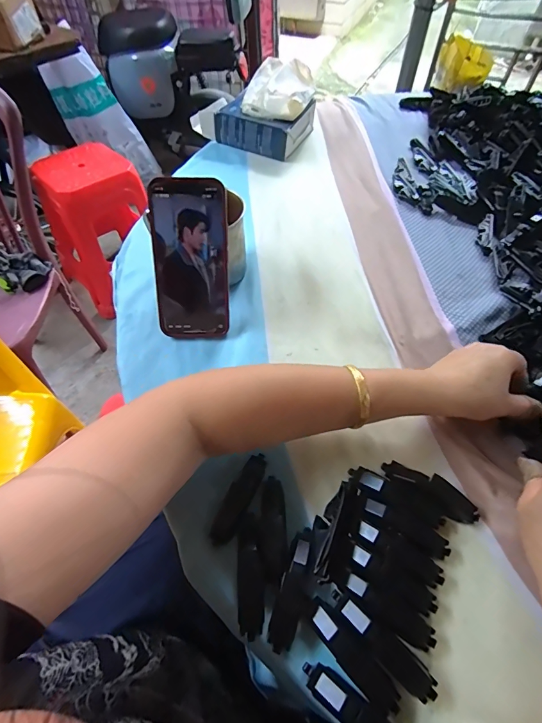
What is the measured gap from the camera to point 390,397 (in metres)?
0.300

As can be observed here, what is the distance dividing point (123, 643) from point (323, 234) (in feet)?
1.613

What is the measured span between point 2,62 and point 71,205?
1.623 ft

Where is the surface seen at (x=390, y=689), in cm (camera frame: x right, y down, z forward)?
(7.8, 21.5, 24.6)

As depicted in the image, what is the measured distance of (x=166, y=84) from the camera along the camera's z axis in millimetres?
1944

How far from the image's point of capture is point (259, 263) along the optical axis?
0.488 metres

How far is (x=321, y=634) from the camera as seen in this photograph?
0.844 ft

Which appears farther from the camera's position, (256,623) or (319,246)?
(319,246)

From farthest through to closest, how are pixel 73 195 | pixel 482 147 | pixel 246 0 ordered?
pixel 246 0 > pixel 73 195 > pixel 482 147

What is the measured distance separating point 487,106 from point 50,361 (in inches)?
61.21

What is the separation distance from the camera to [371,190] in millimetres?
595

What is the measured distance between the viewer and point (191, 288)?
602mm

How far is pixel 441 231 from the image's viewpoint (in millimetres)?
557

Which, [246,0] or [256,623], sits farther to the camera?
[246,0]

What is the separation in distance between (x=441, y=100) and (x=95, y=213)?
121.1cm

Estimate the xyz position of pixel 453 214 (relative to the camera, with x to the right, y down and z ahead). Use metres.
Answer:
(0.282, -0.227, 0.579)

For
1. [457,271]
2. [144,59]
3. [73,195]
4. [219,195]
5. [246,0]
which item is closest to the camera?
[219,195]

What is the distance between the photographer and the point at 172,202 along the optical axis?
0.375 metres

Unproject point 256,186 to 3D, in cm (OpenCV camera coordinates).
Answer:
(-2.3, -28.3, 60.7)

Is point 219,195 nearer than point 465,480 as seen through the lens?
No

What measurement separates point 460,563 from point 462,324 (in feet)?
0.839

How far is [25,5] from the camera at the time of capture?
1.248m

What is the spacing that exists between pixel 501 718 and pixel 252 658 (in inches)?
9.97
